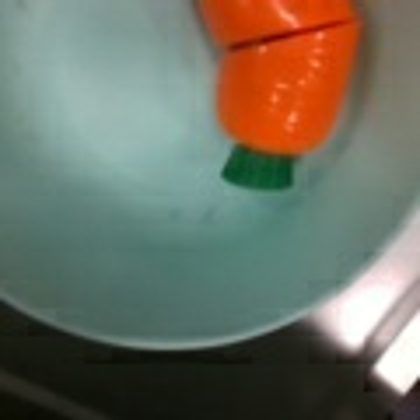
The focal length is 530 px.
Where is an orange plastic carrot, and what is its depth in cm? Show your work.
Location: (285, 75)
Edge pixels: (218, 94), (344, 94)
Span in pixels = 344 − 218 = 126 px
Real span ≈ 3.3 cm
Depth = focal length × real span / span in pixels = 530 × 3.3 / 126 = 13.9 cm
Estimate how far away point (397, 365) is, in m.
0.19
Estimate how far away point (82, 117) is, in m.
0.16
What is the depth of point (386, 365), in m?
0.19
